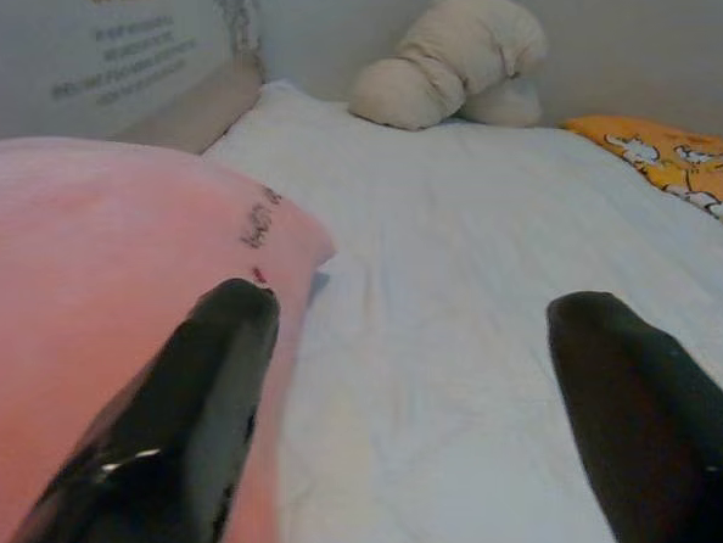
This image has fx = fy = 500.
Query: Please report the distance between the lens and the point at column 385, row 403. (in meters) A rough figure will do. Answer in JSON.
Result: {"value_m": 0.32}
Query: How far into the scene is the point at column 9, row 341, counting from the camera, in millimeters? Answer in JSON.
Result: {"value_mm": 160}
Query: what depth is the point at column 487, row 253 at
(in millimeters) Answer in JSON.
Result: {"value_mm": 535}
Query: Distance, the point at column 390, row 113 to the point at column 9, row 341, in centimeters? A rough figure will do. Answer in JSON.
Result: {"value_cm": 88}
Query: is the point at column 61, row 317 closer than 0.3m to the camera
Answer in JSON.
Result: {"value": true}
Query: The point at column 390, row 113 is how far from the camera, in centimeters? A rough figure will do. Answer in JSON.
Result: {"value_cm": 96}
